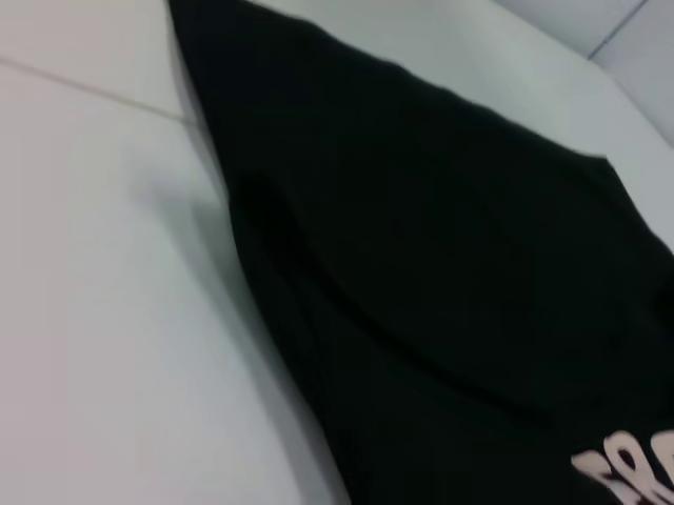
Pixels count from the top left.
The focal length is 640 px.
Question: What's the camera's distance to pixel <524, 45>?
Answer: 92.9 centimetres, roughly.

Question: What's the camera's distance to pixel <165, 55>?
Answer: 38.3 centimetres, roughly.

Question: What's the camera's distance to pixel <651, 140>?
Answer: 97.0 centimetres, roughly.

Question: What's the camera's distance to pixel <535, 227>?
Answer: 48.5 centimetres, roughly.

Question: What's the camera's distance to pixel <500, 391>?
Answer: 33.1 centimetres, roughly.

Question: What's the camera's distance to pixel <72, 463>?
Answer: 19.8 centimetres, roughly.

